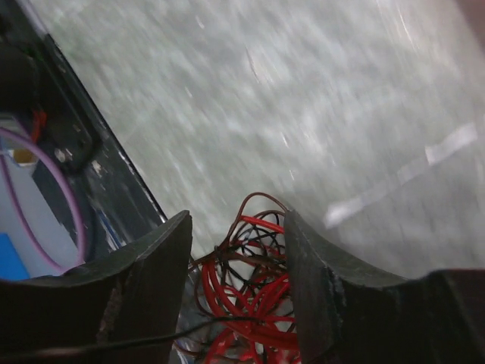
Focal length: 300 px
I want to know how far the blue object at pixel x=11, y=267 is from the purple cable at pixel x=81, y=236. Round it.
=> 16 centimeters
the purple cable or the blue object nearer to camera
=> the purple cable
